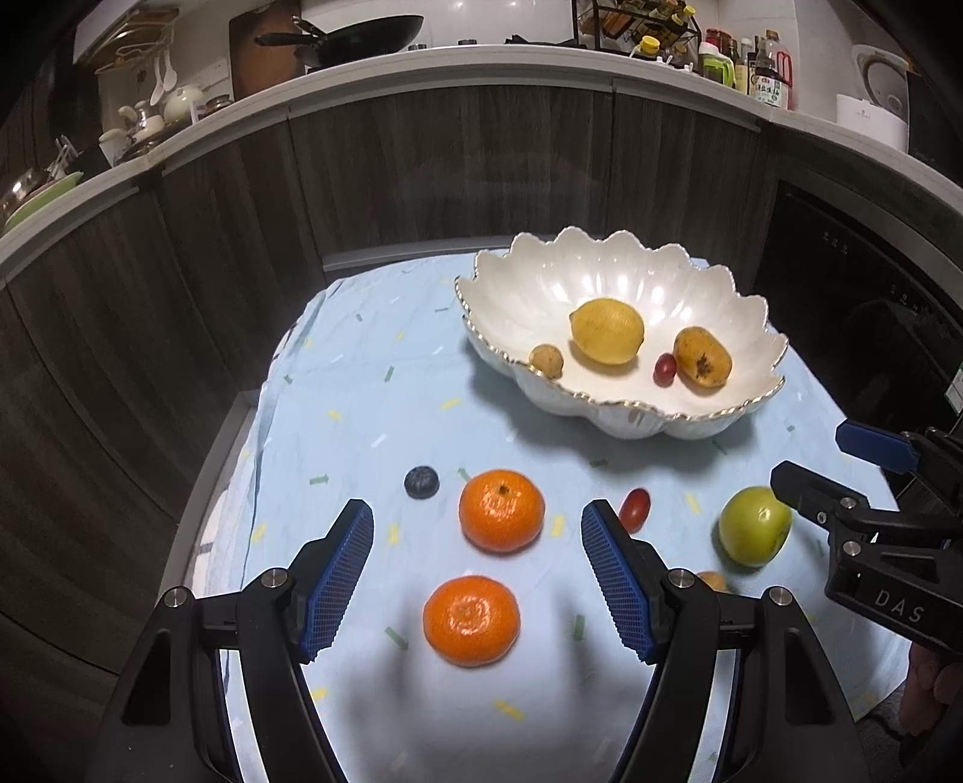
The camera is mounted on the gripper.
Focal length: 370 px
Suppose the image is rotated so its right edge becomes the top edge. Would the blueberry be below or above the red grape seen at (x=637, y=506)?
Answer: below
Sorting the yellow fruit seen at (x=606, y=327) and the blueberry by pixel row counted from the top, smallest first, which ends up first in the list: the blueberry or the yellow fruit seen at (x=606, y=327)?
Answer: the yellow fruit
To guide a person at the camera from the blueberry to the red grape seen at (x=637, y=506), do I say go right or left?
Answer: right
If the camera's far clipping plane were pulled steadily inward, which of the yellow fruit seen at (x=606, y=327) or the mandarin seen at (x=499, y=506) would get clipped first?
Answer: the yellow fruit
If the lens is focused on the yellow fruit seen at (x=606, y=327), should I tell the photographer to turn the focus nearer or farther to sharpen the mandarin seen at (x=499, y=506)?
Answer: nearer
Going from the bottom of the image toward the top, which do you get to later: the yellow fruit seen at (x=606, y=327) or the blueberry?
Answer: the yellow fruit
